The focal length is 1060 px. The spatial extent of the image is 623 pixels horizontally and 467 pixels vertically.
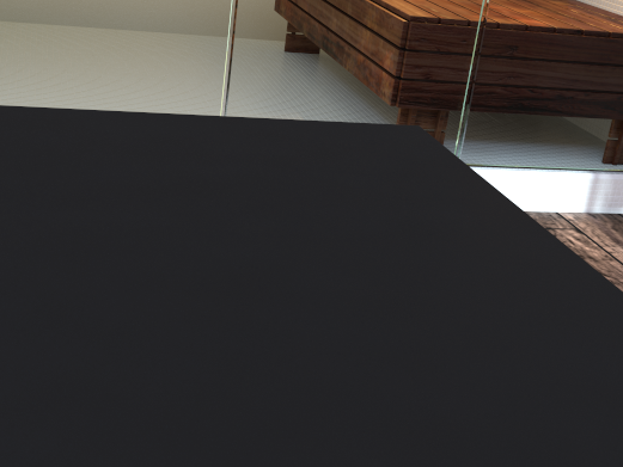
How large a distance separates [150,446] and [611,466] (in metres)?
0.14

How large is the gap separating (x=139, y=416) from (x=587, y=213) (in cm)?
301

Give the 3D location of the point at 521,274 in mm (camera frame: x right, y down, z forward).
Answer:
(92, 18, 460)

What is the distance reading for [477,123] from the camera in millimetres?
3005

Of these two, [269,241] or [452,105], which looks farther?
[452,105]

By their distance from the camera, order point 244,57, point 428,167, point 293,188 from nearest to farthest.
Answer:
point 293,188, point 428,167, point 244,57

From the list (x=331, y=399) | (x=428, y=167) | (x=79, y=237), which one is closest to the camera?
(x=331, y=399)

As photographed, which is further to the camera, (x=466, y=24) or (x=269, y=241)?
(x=466, y=24)

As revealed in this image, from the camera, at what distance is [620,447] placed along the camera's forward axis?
1.08 feet

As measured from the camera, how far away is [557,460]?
317mm

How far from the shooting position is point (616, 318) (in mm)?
424

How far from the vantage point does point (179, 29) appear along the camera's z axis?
8.89 ft

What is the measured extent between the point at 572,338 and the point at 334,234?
0.13 meters

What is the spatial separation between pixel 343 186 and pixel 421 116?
244cm

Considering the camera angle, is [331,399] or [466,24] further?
[466,24]

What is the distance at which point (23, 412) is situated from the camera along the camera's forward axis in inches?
12.3

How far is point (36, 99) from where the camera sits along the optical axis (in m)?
2.70

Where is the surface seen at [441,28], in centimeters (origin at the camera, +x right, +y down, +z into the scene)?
(36, -56, 287)

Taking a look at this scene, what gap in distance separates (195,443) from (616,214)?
10.0 ft

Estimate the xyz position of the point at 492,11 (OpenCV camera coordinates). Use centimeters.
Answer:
(50, -61, 288)

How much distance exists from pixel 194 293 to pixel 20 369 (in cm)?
8

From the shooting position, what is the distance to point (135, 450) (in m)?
0.30

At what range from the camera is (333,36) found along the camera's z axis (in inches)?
110
